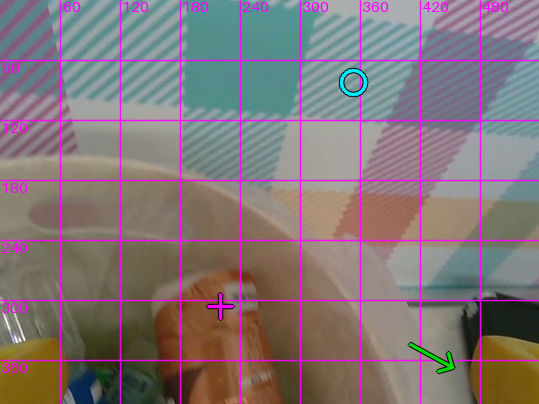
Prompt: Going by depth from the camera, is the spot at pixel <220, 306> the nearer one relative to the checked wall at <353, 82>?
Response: yes

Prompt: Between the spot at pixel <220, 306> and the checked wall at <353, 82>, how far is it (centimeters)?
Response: About 21.5cm.

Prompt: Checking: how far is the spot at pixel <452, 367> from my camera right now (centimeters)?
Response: It's about 49.0cm away.

